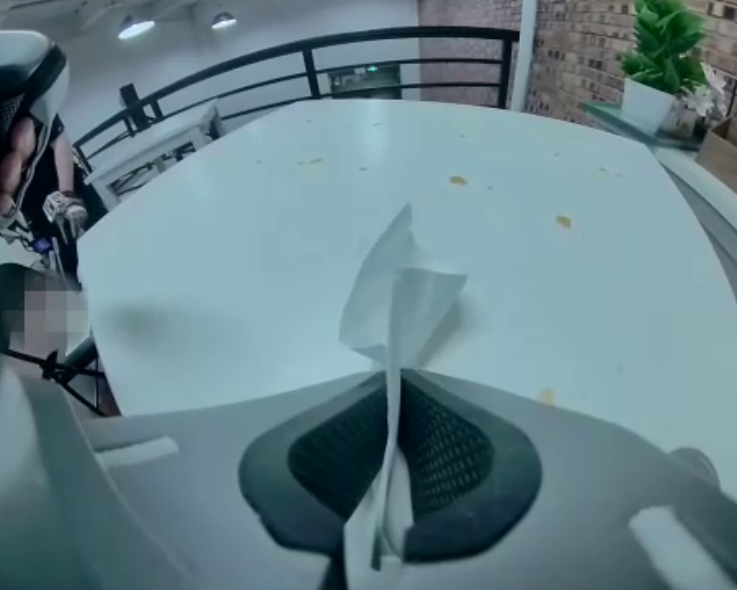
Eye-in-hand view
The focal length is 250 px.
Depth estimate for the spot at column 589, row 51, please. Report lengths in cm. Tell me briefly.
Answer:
Maybe 53.1 centimetres.
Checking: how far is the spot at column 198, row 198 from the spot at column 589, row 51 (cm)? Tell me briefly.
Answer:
166.2 centimetres
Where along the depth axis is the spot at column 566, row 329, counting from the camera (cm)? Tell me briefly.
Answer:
10.8 centimetres.
